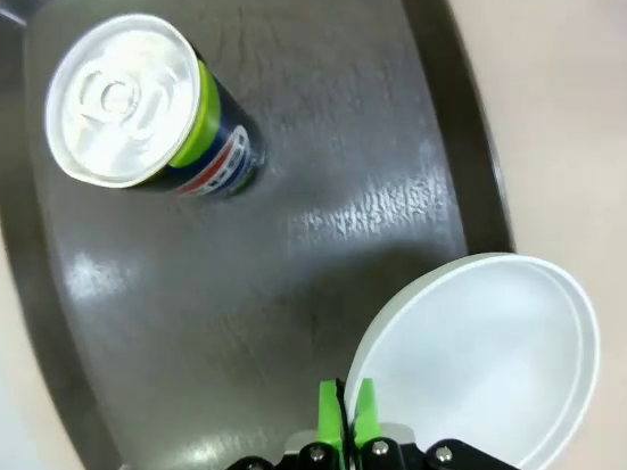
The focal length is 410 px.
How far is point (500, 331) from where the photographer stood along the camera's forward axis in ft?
0.490

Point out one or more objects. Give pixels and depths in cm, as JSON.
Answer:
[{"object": "slim dark Pepsi can", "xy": [147, 110], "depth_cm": 11.3}]

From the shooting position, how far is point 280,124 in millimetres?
217

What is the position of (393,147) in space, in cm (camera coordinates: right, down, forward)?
(4.4, -4.9, 22.3)

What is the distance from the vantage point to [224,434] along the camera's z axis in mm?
231

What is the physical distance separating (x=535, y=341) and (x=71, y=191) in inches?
9.89

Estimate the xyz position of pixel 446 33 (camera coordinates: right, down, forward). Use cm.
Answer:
(7.8, -12.0, 21.8)

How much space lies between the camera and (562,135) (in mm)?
229

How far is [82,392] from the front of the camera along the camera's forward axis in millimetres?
221

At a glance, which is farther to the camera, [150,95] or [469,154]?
[469,154]

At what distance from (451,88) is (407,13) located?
0.170 ft

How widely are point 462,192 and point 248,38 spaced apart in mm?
149

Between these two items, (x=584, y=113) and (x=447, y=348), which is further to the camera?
(x=584, y=113)

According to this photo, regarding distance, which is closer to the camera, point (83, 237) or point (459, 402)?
point (459, 402)

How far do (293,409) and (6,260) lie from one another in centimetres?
20.5

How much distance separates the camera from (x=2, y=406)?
0.221 metres

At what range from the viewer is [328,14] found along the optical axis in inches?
8.37

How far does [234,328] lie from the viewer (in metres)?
0.226
